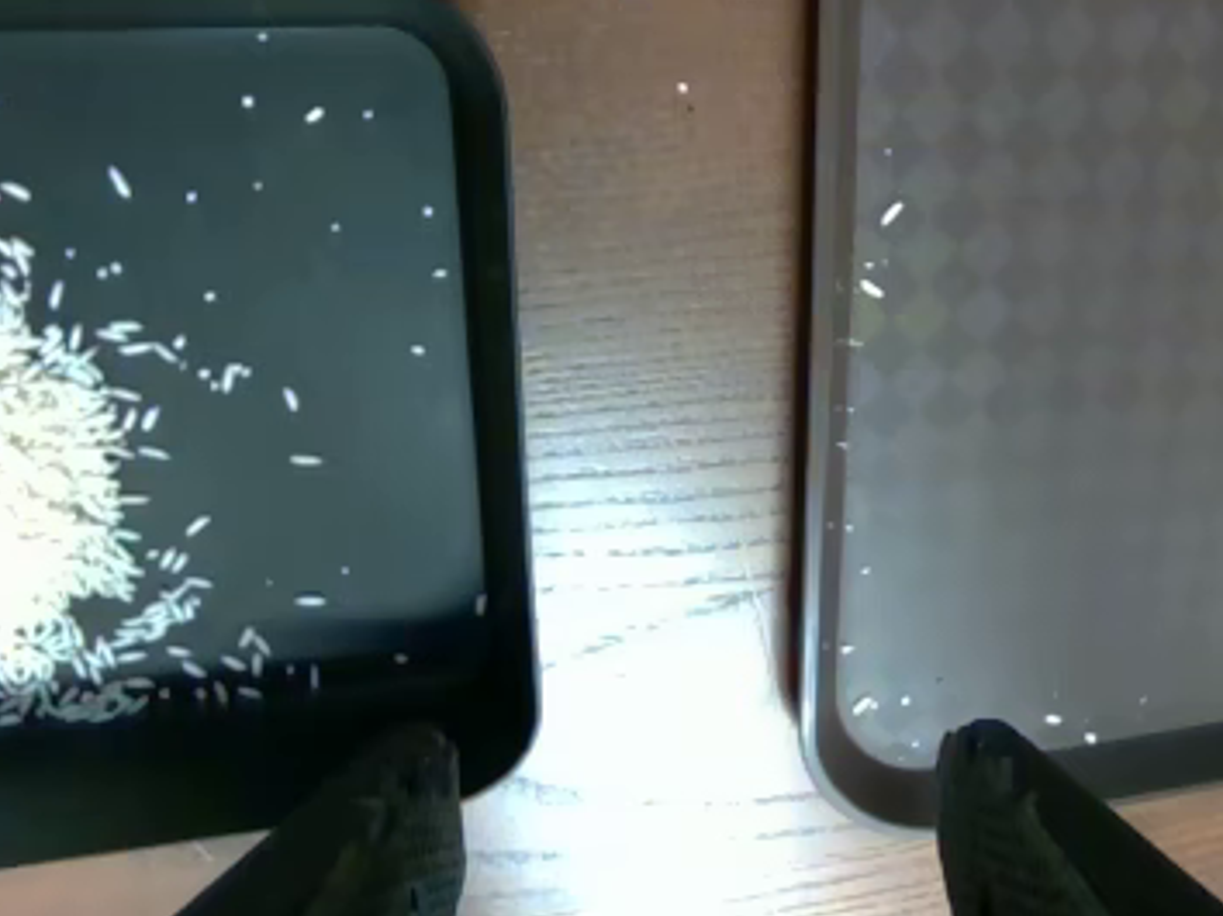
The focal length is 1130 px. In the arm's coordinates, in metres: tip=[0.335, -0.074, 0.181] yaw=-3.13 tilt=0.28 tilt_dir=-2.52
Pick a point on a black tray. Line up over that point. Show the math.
Black tray: at (191, 769)
Going straight down, the gripper lands at: (520, 334)
Gap right in the image: about -0.082 m
Gap up in the image: about -0.112 m
Image right, in the arm's axes = (cos(yaw), sin(yaw)) = (cos(-3.13), sin(-3.13)) = (-1.000, -0.012)
Image up, in the arm's axes = (-sin(yaw), cos(yaw)) = (0.012, -1.000)
Move = gap right * image right + gap up * image up = -0.082 * (-1.000, -0.012) + (-0.112) * (0.012, -1.000) = (0.081, 0.113) m
Target = tip + move = (0.335, -0.074) + (0.081, 0.113) = (0.416, 0.039) m
Length of the move = sqrt(0.081^2 + 0.113^2) = 0.139 m
Lined up before moving (within 0.02 m)? 0.139 >= 0.02, so no
